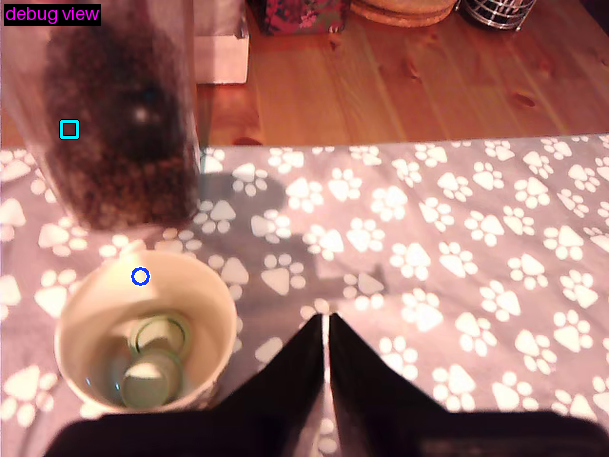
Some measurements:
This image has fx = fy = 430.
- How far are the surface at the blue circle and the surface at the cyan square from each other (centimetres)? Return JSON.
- {"result_cm": 8.6}
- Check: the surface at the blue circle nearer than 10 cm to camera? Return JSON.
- {"result": false}
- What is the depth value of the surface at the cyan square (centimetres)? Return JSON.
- {"result_cm": 22.8}
